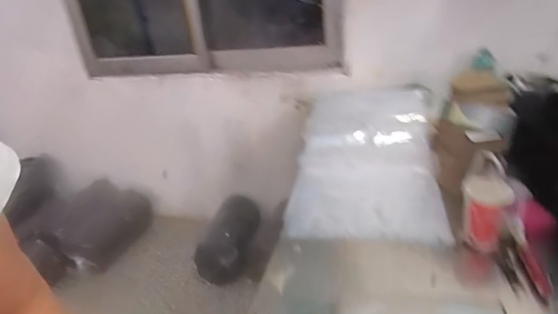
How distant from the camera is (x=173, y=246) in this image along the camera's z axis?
72.22 inches

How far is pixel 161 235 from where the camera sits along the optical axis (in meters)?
1.917

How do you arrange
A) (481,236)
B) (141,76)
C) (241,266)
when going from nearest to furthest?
(481,236)
(241,266)
(141,76)

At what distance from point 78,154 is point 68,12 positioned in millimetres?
698

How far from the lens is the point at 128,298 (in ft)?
5.374

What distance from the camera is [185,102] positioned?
1.770 metres

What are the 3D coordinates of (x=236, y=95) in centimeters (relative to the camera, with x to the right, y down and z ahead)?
(-17.8, -25.8, 164.0)

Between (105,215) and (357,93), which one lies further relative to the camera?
(105,215)

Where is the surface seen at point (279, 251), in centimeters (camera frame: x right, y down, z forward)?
(0.2, 20.8, 85.7)

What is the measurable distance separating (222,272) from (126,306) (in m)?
0.417

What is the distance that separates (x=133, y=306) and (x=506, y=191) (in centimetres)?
144.8

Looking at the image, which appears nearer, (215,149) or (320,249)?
(320,249)

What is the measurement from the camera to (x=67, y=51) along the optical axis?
5.739 feet

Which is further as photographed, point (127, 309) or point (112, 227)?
point (112, 227)

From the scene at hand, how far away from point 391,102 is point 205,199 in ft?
3.514

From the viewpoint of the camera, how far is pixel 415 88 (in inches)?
51.87

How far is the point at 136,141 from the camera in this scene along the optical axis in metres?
1.944

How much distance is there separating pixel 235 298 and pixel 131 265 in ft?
2.056

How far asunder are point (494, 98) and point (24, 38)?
188.1 centimetres

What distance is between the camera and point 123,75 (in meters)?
1.799

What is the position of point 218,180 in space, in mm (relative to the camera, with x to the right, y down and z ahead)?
(-298, 116, 1913)

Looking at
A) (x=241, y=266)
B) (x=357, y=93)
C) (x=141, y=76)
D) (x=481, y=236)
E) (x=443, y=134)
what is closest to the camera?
(x=481, y=236)

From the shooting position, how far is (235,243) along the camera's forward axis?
1638 millimetres
